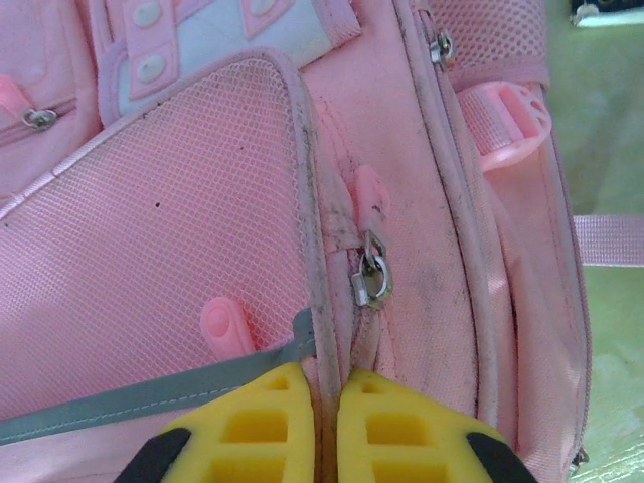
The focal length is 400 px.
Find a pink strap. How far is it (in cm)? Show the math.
Position in the image: (611, 238)
Edges: (608, 215), (608, 266)
Apparent span = 266 − 215 = 51 px
True span ≈ 2.6 cm
Distance = focal length × true span ÷ apparent span = 400 × 2.6 ÷ 51 = 20.4 cm
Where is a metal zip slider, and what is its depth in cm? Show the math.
Position in the image: (372, 282)
Edges: (364, 243), (377, 309)
Apparent span = √((377 − 364)² + (309 − 243)²) = 67 px
True span ≈ 1.6 cm
Distance = focal length × true span ÷ apparent span = 400 × 1.6 ÷ 67 = 9.6 cm
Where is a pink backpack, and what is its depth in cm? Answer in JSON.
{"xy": [320, 183], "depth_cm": 9.4}
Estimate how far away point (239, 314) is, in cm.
10.8
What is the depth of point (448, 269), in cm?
11.1
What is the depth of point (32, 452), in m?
0.147
